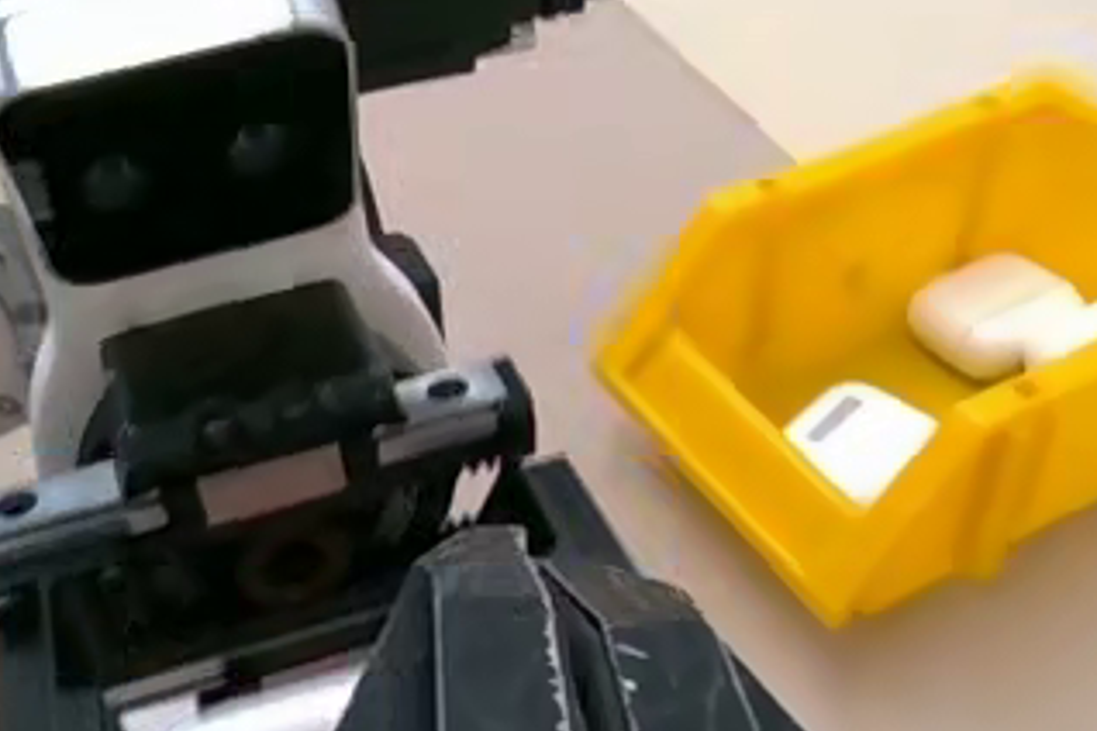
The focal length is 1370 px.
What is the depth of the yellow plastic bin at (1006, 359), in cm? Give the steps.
Physical span ≈ 12.4 cm
Opposite edges: (888, 136), (1084, 504)
Span in the image = √((1084 - 888)² + (504 - 136)²) = 417 px
Distance = focal length × physical span / span in the image = 1370 × 12.4 / 417 = 40.7 cm
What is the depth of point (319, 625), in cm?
17.7
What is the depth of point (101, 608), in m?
0.169
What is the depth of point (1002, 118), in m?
0.422
